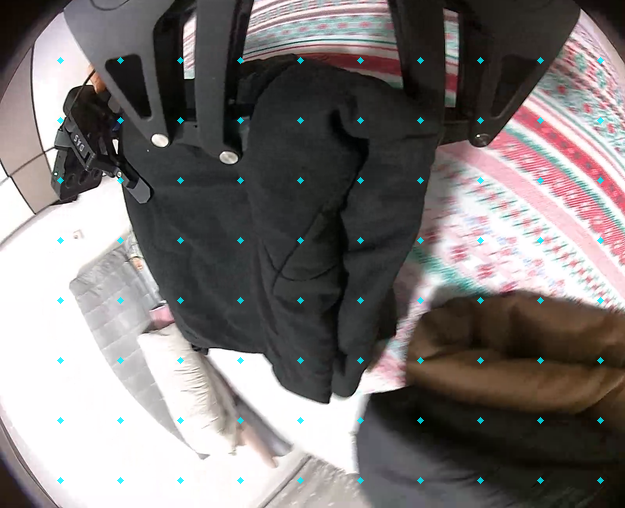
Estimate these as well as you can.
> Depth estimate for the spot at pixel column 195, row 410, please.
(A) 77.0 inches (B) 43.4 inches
B
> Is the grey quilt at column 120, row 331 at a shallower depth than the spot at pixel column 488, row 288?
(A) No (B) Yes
A
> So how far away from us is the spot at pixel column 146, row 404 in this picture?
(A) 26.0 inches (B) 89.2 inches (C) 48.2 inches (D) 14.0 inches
C
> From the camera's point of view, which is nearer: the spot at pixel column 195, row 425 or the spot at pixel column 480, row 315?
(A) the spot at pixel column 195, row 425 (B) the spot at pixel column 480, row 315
B
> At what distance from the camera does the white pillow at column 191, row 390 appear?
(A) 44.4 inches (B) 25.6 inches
A
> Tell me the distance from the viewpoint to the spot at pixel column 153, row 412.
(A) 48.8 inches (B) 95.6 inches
A
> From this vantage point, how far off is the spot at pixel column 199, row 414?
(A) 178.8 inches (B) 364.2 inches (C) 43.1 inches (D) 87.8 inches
C
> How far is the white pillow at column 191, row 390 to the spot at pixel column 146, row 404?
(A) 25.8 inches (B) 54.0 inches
A
